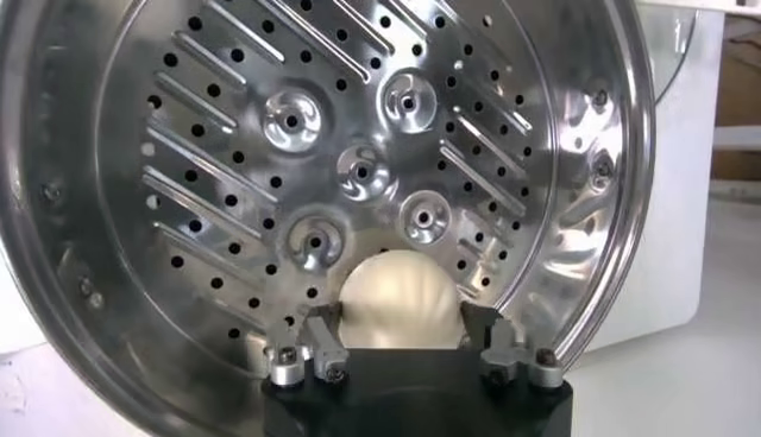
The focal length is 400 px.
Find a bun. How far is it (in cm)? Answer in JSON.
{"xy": [401, 304], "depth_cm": 23.2}
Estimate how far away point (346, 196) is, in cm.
24.3
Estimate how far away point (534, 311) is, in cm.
27.2
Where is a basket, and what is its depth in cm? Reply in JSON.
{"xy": [143, 178], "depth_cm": 20.5}
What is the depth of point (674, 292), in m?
0.576
